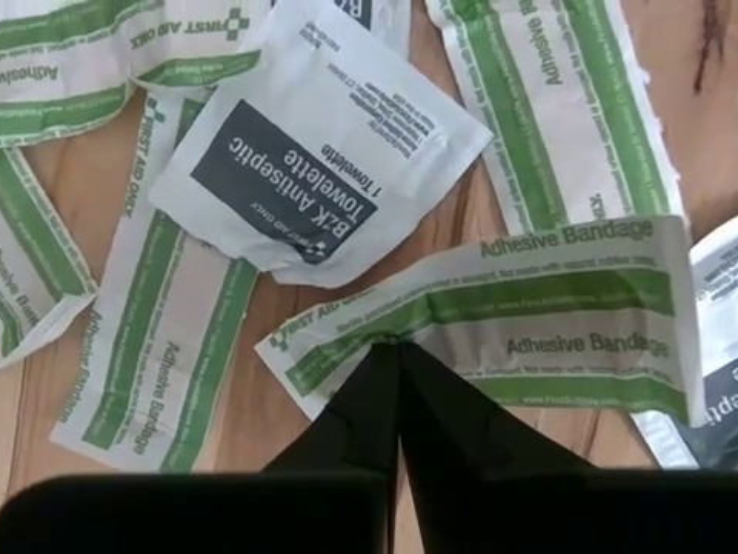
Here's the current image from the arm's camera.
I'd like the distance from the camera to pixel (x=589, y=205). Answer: approximately 86 mm
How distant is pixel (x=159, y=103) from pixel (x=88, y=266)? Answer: approximately 33 mm
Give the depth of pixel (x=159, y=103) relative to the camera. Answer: approximately 86 mm
